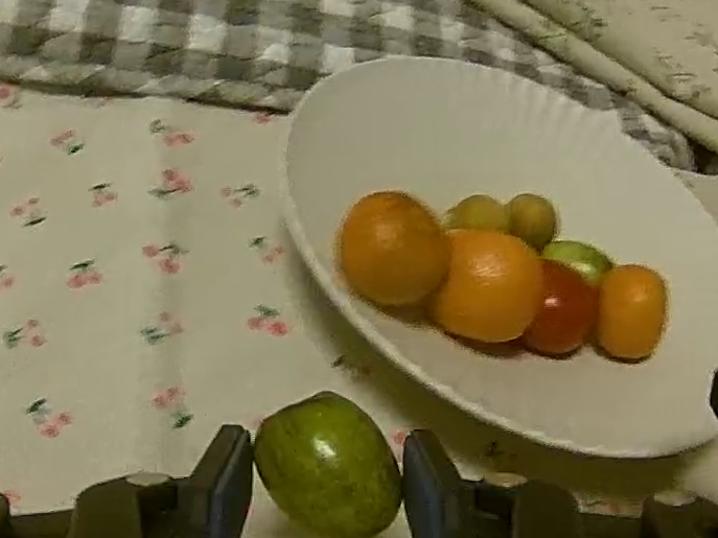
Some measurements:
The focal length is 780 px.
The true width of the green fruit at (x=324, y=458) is 0.026 m.
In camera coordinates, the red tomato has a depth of 0.280 m.
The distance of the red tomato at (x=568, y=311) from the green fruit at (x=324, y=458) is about 0.162 m.
